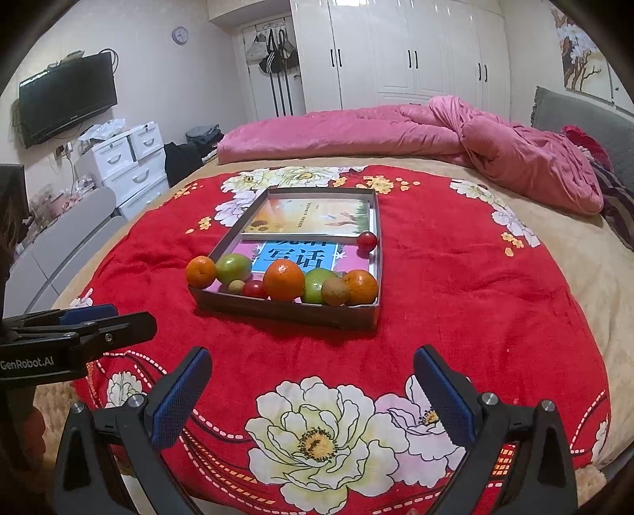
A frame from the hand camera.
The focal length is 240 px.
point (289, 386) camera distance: 21cm.
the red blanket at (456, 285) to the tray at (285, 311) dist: 21cm.
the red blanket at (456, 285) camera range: 27cm.
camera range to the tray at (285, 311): 25cm.
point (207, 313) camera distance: 28cm.
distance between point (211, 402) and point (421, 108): 133cm.
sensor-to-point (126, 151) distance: 100cm.
